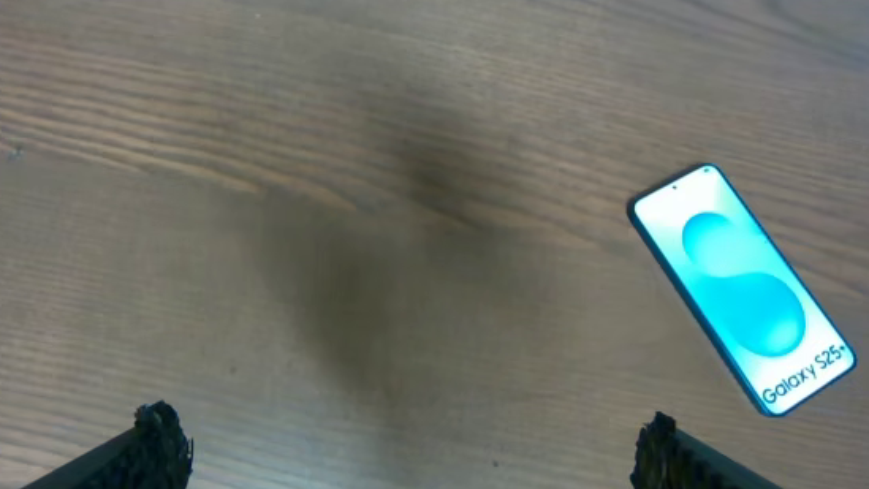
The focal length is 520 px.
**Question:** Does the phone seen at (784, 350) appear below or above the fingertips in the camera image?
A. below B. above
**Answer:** B.

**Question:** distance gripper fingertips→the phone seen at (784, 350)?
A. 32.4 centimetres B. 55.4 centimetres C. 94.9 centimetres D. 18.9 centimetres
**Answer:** A.

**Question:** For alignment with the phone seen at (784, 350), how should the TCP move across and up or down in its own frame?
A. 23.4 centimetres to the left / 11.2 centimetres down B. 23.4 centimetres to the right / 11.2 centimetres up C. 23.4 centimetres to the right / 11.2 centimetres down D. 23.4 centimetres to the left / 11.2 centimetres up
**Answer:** C.

